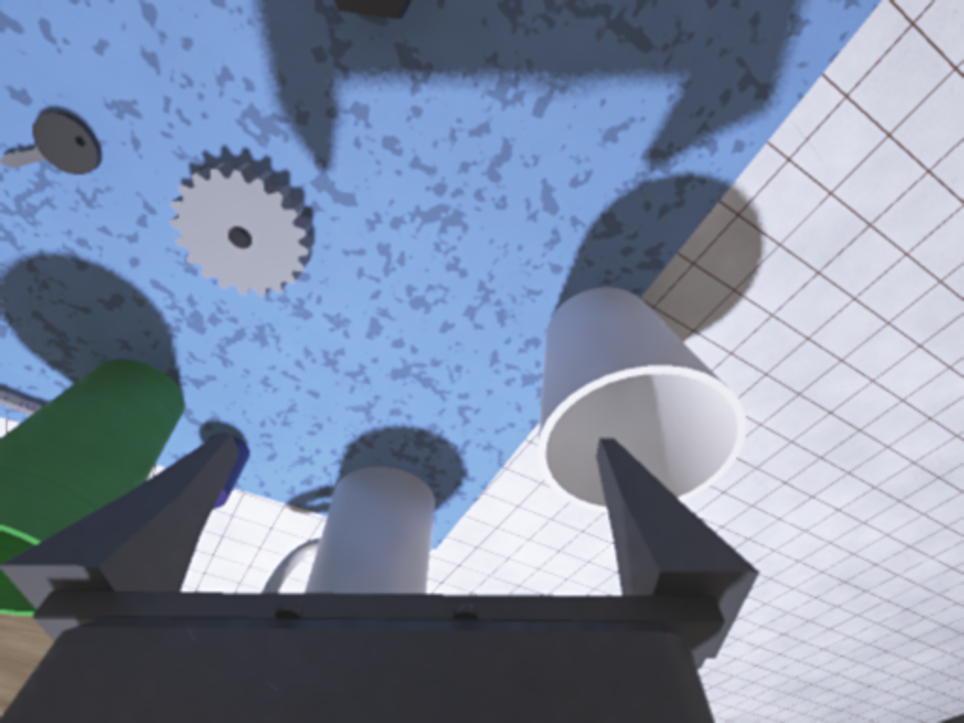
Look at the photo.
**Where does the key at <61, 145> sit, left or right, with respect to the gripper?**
left

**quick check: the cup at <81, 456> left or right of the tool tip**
left

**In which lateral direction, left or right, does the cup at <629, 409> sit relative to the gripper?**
right

